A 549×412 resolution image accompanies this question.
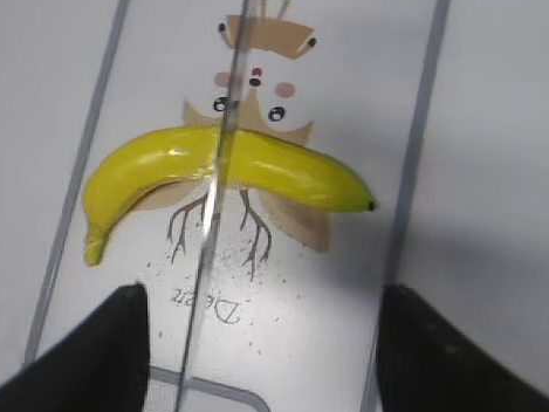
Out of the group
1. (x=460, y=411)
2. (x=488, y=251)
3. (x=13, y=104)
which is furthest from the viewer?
(x=13, y=104)

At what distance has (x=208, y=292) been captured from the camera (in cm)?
36.8

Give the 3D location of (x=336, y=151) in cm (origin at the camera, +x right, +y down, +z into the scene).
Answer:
(4.0, -3.5, 36.7)

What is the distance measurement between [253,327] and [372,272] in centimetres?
8.2

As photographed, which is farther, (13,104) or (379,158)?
(13,104)

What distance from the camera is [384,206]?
14.26 inches

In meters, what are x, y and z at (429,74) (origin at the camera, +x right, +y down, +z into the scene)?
(0.098, -0.084, 0.367)

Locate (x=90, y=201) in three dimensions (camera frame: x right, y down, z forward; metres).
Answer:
(-0.115, -0.003, 0.355)

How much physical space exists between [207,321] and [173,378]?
1.63 inches

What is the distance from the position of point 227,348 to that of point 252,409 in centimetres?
3.9

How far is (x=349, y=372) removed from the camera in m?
0.357

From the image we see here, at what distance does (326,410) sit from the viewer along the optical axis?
0.357 m

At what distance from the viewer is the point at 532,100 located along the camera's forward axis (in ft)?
1.192

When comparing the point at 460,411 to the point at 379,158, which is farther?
the point at 379,158

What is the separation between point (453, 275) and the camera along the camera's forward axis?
0.361 m

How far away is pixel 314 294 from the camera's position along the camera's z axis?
0.362 metres

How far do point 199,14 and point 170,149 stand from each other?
0.104m

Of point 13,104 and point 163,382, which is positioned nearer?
point 163,382

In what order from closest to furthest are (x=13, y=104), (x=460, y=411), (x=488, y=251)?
(x=460, y=411)
(x=488, y=251)
(x=13, y=104)

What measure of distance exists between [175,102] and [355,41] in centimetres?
12.5

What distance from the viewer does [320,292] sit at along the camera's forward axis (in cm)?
36.1

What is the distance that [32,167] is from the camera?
1.280ft

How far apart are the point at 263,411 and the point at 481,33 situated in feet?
0.896
